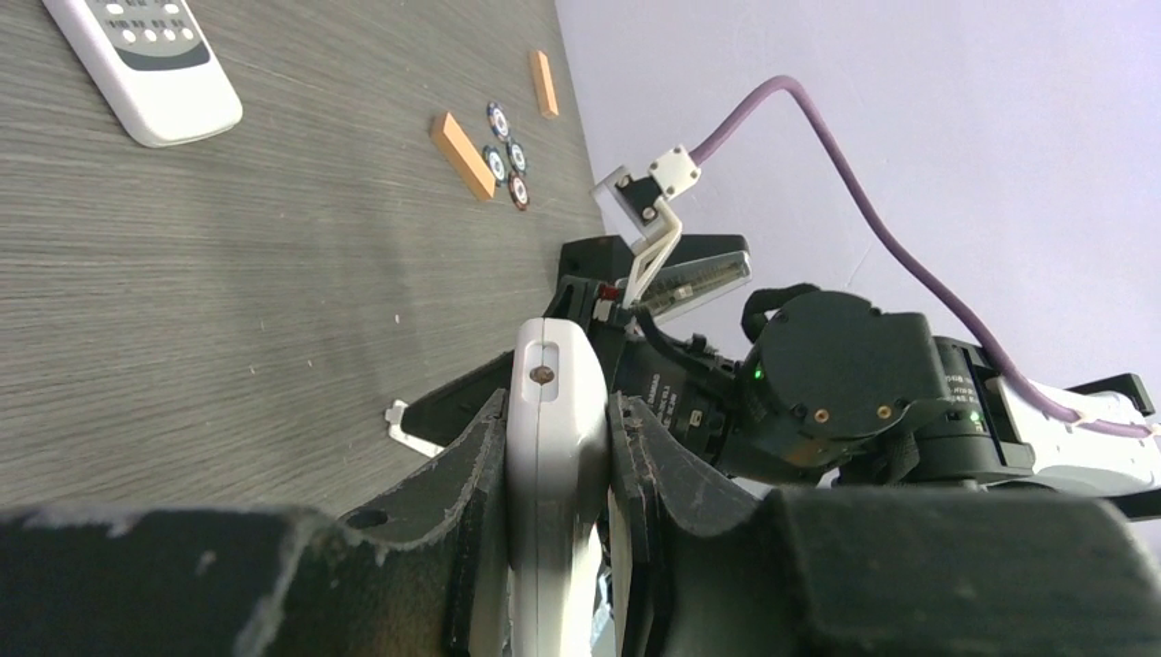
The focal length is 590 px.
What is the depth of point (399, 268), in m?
0.390
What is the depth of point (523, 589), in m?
0.117
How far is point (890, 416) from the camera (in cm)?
20.3
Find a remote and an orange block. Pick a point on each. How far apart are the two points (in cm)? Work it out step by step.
Remote: at (138, 44), depth: about 23.4 cm
Orange block: at (449, 137), depth: about 46.2 cm
Gap in the image plane: about 8.3 cm
Depth gap = 46.2 - 23.4 = 22.8 cm
Distance = sqrt(gap in the image plane^2 + depth gap^2) = sqrt(8.3^2 + 22.8^2) = 24.3 cm
